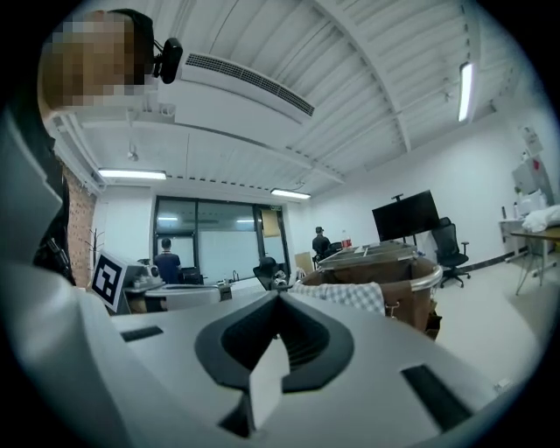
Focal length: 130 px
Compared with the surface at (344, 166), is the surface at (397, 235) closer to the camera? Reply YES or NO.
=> YES
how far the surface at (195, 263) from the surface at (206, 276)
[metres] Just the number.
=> 0.37
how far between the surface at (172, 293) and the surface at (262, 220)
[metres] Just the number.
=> 3.74
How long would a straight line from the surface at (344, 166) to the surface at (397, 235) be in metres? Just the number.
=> 2.03
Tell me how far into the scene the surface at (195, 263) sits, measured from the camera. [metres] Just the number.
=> 2.57
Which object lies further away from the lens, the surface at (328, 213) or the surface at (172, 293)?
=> surface at (328, 213)
